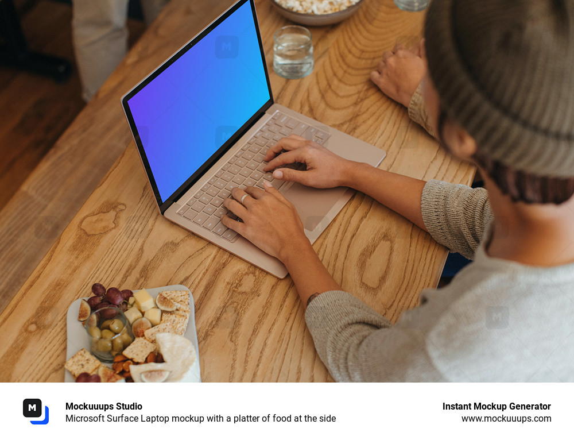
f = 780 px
The glass of water at pixel x=293, y=52 is approximately 0.071 m in width.
The distance between the camera and the laptop keyboard at pixel x=245, y=173 comes out to 1.250 m.
Comparing how far the glass of water at pixel x=293, y=52 and the cracker at pixel x=82, y=363 are from the camera, the farther is the glass of water.
